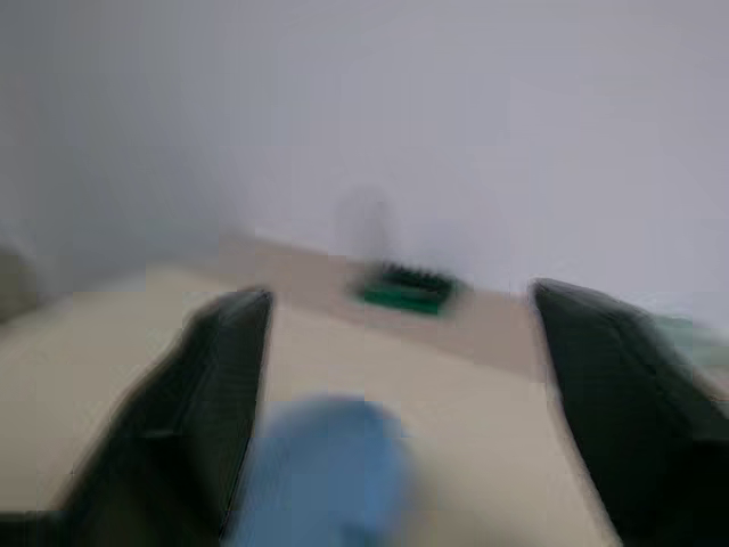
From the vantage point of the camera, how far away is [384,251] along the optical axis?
77.1 cm

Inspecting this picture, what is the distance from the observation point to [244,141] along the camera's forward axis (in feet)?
2.767

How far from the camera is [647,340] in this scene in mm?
68

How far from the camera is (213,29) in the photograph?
0.784 metres

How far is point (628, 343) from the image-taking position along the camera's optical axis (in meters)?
0.068

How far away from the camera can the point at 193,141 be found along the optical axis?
90.8 cm

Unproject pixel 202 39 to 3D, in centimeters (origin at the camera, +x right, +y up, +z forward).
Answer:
(-28.0, 41.9, 80.3)

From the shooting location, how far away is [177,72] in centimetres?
85.8

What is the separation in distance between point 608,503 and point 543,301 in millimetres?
41

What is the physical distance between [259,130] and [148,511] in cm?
82.7

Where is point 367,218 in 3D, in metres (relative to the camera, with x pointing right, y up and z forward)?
(0.015, 0.093, 0.773)

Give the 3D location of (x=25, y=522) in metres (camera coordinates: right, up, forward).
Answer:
(-0.038, -0.029, 0.052)

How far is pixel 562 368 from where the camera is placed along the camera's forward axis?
0.088 m

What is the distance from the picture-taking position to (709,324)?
1.790 feet

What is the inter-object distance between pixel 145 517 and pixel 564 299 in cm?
8.0
